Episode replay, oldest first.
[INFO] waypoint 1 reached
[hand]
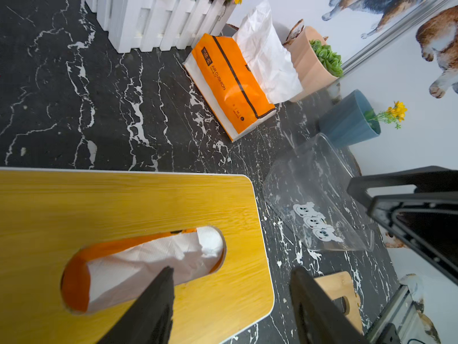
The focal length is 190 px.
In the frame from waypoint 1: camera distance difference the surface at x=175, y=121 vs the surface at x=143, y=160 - 5 cm
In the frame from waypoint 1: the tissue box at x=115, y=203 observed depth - 14 cm
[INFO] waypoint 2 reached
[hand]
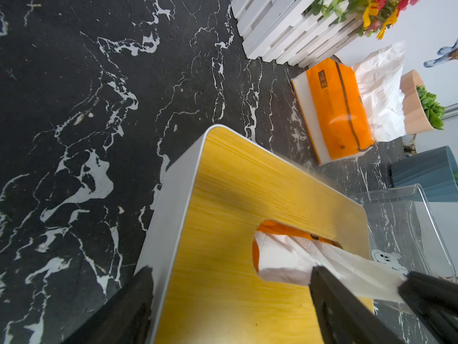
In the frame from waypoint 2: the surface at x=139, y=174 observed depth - 18 cm
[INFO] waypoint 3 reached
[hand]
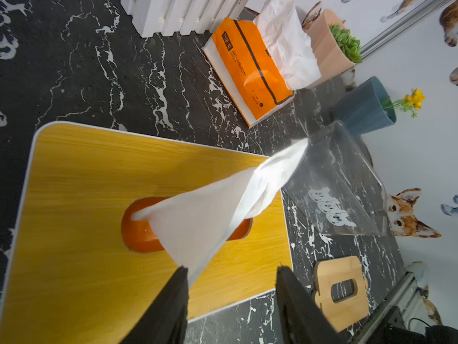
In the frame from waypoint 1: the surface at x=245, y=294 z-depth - 17 cm
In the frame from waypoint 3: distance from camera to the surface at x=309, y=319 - 6 cm
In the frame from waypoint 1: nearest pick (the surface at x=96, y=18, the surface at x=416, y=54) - the surface at x=96, y=18
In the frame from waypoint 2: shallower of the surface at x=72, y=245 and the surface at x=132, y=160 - the surface at x=72, y=245
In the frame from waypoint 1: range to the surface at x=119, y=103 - 26 cm
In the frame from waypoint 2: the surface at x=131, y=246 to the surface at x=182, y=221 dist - 10 cm
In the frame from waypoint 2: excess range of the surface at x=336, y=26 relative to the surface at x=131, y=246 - 11 cm
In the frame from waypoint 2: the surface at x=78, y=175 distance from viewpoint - 16 cm
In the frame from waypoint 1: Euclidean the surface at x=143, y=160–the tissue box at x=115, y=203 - 12 cm
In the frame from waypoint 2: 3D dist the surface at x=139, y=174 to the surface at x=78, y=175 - 4 cm
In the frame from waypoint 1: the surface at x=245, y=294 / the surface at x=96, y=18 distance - 38 cm
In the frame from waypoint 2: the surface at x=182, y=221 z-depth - 10 cm
